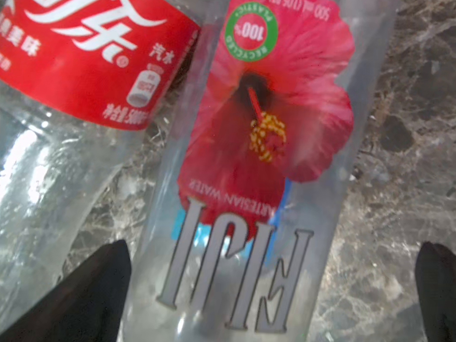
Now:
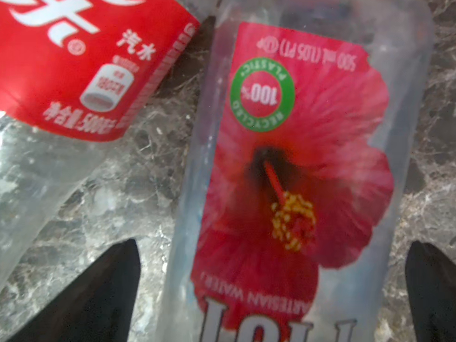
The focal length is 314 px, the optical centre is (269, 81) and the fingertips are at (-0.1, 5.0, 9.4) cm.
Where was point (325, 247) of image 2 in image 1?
[292, 162]
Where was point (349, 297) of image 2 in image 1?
[309, 212]
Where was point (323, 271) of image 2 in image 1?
[288, 182]
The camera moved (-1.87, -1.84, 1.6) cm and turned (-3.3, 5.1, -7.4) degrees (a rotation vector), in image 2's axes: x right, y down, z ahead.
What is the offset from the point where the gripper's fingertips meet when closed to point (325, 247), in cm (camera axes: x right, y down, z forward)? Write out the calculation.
Match in image 1: (292, 162)
Lens distortion: small
Without the rotation = (292, 162) rotated by (3.3, -5.1, 7.4) degrees = (255, 143)
Disparity in y = 143 - 247 = -104 px
Pixels from centre = 143 - 81 = 62 px
Depth = (focal length · move down - pixels from centre · move ahead) / disparity = (314 · (-1.84) - 62 · 1.6) / (-104) = (-577.76 - 99.2) / (-104) = -676.96 / (-104) = 6.5 cm
Right of the camera ≈ 1.1 cm
Down from the camera ≈ 3.2 cm
From the fingertips = (right, down, depth) - fingertips = (1.1, 3.2, 6.5) - (-0.1, 5.0, 9.4) = (1.2, -1.8, -2.9) cm
Would the fingertips close on that exact spot? no
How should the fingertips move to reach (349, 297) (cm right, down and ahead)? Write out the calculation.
Match in image 1: (309, 212)
Lens distortion: small
Without the rotation = (309, 212) rotated by (3.3, -5.1, 7.4) degrees = (265, 193)
Disparity in y = 193 - 297 = -104 px
Pixels from centre = 193 - 81 = 112 px
Depth = (focal length · move down - pixels from centre · move ahead) / disparity = (314 · (-1.84) - 112 · 1.6) / (-104) = (-577.76 - 179.2) / (-104) = -756.96 / (-104) = 7.3 cm
Right of the camera ≈ 1.8 cm
Down from the camera ≈ 4.7 cm
From the fingertips = (right, down, depth) - fingertips = (1.8, 4.7, 7.3) - (-0.1, 5.0, 9.4) = (1.9, -0.3, -2.1) cm
Would the fingertips close on that exact spot? maybe
